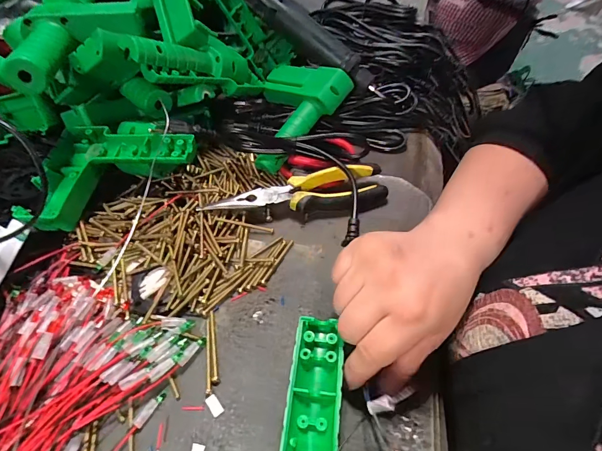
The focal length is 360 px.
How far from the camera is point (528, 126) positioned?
0.336 metres

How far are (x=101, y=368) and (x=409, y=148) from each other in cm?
40.8

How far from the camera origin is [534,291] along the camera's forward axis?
22.7 centimetres

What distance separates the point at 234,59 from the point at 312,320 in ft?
1.131

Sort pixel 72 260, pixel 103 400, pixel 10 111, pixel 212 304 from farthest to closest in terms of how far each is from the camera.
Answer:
pixel 10 111
pixel 72 260
pixel 212 304
pixel 103 400

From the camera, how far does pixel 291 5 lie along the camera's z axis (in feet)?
1.512

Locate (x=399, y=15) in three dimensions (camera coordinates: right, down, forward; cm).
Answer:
(16.2, -34.4, 59.1)

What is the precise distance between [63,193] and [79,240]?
5.7cm

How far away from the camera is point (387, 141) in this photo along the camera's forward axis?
470 millimetres

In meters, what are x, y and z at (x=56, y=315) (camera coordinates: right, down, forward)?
(-0.189, 0.070, 0.278)

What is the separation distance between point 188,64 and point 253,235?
0.211 m

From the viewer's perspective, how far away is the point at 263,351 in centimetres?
27.4

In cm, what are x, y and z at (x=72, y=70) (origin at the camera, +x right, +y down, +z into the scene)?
(-23.7, -16.1, 37.4)

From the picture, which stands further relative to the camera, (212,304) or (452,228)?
(212,304)

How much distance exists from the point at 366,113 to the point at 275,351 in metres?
0.346

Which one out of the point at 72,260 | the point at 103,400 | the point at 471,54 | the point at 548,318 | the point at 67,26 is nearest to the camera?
the point at 548,318

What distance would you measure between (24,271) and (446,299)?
34.5 centimetres

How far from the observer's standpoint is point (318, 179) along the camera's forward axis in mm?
389

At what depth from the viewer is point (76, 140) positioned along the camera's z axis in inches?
15.57

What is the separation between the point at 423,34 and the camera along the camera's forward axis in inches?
22.18

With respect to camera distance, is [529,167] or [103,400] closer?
[103,400]

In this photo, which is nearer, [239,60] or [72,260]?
[72,260]

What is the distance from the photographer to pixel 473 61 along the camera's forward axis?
1.111m
